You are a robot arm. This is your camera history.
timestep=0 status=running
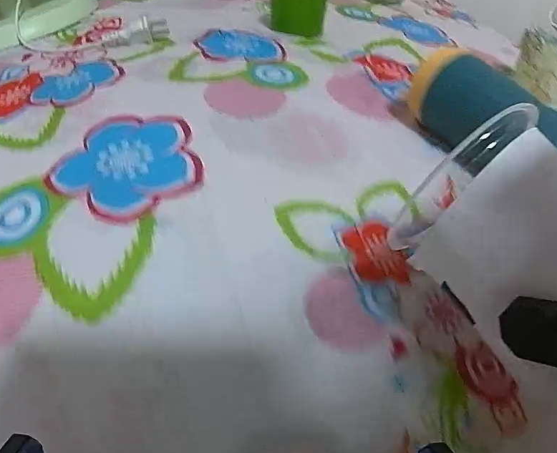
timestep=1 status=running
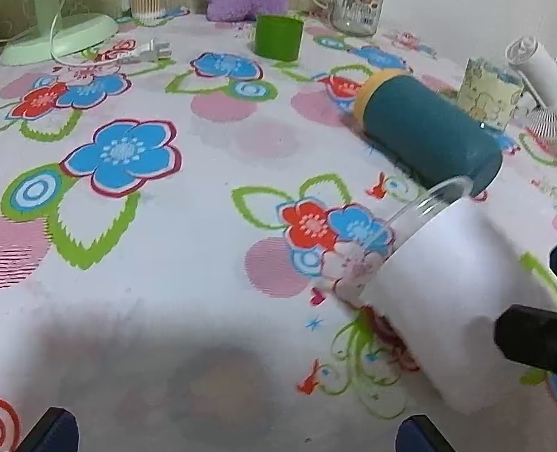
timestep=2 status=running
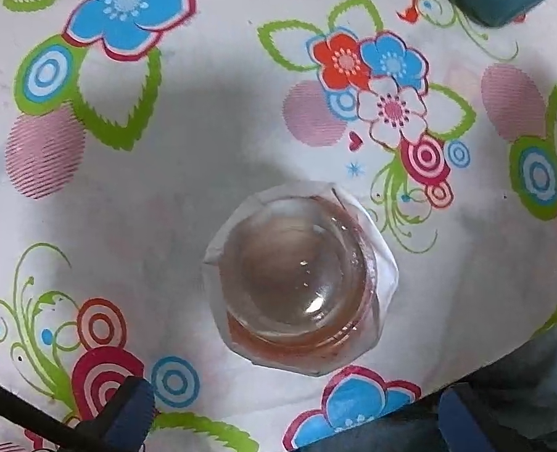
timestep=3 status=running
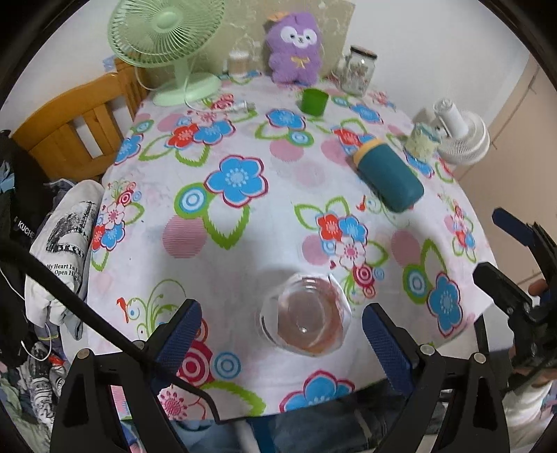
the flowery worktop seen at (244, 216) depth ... 0.255 m
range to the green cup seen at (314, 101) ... 0.340 m
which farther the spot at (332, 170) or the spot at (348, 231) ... the spot at (332, 170)
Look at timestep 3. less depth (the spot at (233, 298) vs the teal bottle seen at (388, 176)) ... the spot at (233, 298)
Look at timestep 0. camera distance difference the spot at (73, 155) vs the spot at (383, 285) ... 0.048 m
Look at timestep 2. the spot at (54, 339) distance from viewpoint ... 0.180 m
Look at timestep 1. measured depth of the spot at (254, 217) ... 0.219 m
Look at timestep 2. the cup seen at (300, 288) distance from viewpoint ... 0.119 m
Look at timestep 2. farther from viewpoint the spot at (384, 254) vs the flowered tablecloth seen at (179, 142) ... the flowered tablecloth seen at (179, 142)
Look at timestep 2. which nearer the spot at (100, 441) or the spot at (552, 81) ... the spot at (100, 441)
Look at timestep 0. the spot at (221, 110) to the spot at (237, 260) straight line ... 0.124 m
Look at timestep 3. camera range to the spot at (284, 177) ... 0.289 m
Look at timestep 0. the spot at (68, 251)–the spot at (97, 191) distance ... 0.042 m
